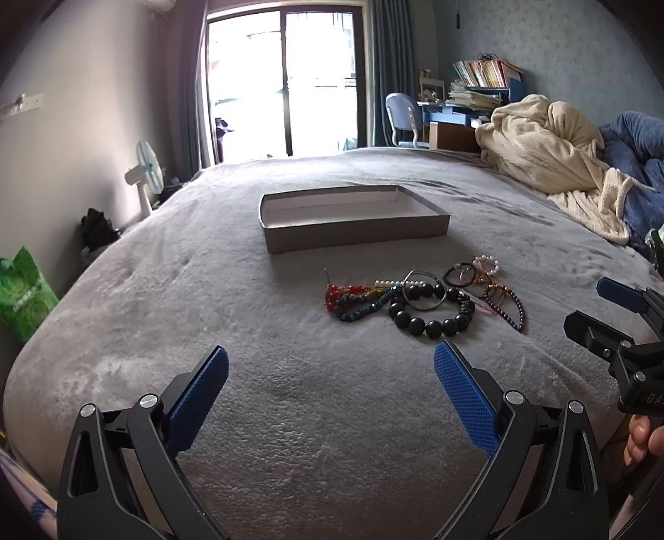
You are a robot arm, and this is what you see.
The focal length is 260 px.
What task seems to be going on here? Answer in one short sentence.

Someone seems to be using a gripper to tidy up bracelets and beads, perhaps into a box.

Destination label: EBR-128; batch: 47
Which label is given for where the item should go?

EBR-128

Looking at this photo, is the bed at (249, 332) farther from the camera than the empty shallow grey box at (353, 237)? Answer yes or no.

no

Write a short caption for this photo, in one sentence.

A gripper faces a pile of beaded jewellery and an open box on a grey bed.

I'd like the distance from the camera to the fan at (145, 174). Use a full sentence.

From the viewpoint of this photo, the fan at (145, 174) is 131.8 centimetres away.

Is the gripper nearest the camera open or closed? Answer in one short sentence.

The gripper is open, with its two jaws apart.

